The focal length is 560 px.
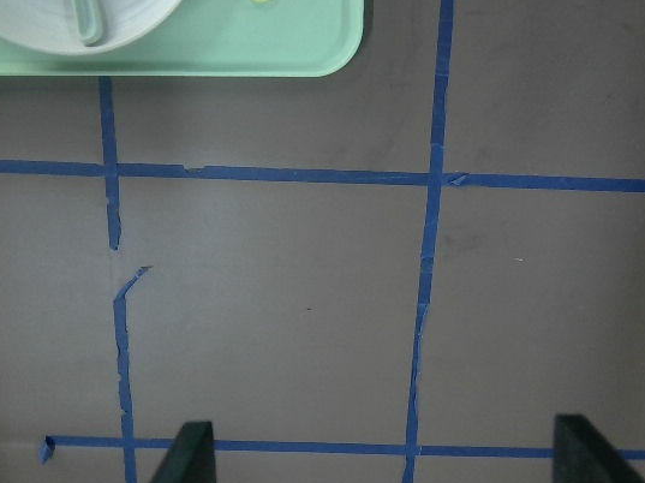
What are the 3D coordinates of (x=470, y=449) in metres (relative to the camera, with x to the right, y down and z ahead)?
(0.129, 0.182, 0.486)

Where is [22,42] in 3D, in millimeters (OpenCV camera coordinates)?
(-202, -134, 377)

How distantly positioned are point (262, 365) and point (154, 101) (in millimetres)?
225

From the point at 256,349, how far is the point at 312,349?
1.82 inches

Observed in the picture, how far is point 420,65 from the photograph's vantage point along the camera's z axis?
0.40 meters

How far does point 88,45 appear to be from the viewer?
39.1 centimetres

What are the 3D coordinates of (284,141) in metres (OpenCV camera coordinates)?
(-0.028, -0.074, 0.412)

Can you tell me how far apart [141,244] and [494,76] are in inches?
11.56

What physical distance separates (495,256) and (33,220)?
1.177ft

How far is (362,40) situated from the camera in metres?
0.39

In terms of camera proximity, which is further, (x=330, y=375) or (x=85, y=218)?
(x=330, y=375)

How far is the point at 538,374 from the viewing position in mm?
465

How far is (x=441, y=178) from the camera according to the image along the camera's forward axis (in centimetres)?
41.9

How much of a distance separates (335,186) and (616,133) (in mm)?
213

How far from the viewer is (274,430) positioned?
48.2 cm

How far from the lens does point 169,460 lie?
12.6 centimetres

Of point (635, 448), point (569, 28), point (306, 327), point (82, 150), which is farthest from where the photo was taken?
point (635, 448)

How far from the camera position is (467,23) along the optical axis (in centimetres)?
38.7

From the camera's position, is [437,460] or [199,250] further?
[437,460]

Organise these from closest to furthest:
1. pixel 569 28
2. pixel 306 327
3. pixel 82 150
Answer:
pixel 569 28, pixel 82 150, pixel 306 327

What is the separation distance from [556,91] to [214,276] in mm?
293

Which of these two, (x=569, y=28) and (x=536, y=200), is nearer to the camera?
(x=569, y=28)

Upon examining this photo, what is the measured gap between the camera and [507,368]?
18.23 inches
